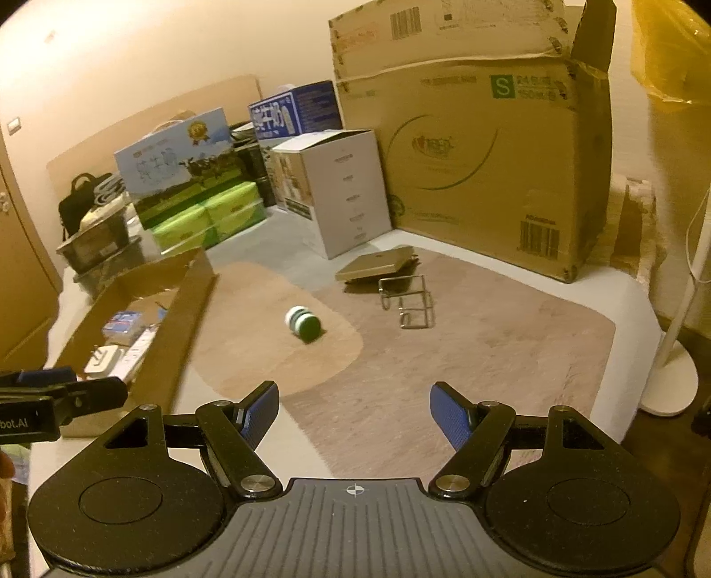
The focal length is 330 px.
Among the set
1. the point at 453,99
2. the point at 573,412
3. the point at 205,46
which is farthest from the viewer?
the point at 205,46

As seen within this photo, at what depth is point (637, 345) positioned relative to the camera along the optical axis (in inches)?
10.83

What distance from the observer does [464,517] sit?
4.8 centimetres

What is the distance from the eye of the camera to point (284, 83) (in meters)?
1.53

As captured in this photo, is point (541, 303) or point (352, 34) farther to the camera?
point (352, 34)

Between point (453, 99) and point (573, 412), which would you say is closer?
point (573, 412)

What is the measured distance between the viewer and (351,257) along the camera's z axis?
52.6 cm

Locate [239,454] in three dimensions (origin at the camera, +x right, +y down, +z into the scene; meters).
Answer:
(-0.026, 0.033, 0.067)

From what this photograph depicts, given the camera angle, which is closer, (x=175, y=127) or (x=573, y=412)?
(x=573, y=412)

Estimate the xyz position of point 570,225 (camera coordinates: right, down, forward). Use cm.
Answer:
(25.3, -9.7, 32.2)

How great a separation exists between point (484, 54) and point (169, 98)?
182.6 centimetres

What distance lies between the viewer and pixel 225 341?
415mm

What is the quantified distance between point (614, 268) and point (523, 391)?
0.873 feet

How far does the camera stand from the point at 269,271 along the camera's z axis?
0.54 m

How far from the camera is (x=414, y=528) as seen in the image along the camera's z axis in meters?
0.05

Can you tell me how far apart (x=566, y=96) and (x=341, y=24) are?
38.0 cm

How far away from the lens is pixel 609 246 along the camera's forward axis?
0.40 m

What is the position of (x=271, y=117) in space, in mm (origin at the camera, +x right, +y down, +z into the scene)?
(-172, -394, 594)

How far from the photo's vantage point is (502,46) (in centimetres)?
25.2

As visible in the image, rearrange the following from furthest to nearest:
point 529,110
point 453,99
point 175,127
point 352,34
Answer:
point 175,127 > point 352,34 > point 453,99 > point 529,110

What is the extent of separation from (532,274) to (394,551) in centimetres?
43.3

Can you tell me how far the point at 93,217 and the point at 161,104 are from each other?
31.94 inches

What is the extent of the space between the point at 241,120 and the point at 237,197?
1.36 metres
